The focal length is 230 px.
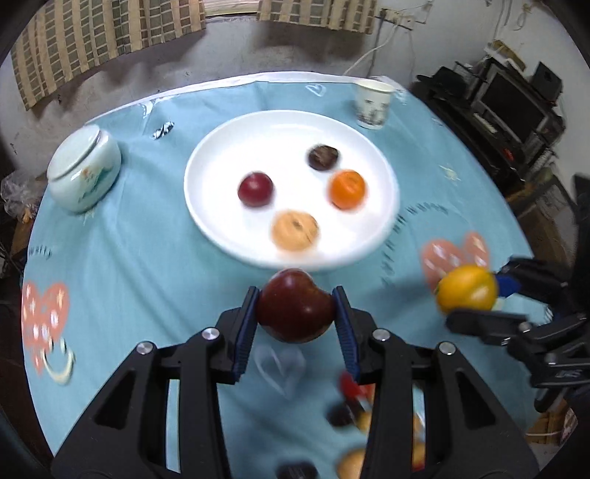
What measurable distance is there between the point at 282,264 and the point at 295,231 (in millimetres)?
34

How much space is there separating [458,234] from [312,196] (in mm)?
220

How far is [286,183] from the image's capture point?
0.899ft

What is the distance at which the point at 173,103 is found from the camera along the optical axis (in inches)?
13.85

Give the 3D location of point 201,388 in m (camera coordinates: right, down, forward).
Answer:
(-0.027, 0.044, 0.050)

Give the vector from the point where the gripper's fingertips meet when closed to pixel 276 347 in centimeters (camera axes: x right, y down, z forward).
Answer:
(-1.6, 6.7, 5.4)

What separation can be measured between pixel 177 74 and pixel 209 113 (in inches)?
24.91

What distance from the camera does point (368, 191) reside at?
276mm

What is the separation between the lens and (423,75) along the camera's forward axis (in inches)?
35.42

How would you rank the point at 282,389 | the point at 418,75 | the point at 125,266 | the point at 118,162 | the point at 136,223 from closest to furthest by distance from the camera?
the point at 282,389, the point at 125,266, the point at 136,223, the point at 118,162, the point at 418,75

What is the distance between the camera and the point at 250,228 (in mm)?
237

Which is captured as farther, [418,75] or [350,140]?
[418,75]

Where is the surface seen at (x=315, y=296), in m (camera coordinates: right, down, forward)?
(0.010, 0.030, 0.105)

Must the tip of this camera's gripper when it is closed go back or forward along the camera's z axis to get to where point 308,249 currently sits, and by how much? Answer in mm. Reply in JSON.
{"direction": "forward", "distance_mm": 78}

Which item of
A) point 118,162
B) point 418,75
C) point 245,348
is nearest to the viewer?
point 245,348

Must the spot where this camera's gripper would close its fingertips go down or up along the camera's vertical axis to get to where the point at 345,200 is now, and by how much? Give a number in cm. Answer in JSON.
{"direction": "up", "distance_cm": 7.2}

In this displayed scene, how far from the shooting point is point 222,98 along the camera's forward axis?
14.35 inches

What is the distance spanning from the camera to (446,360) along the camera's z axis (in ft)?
0.183

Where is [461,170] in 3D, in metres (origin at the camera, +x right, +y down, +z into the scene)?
(0.317, -0.121, 0.333)

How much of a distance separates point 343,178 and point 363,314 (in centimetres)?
17.3

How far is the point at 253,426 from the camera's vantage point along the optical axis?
5.66 inches

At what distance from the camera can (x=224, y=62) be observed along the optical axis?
0.694 metres

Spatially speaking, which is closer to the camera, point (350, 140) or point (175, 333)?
point (175, 333)

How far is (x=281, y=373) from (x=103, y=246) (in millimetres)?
248

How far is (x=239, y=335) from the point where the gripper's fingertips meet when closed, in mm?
55

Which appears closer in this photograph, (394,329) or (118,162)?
(394,329)

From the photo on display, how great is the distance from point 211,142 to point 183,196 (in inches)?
3.20
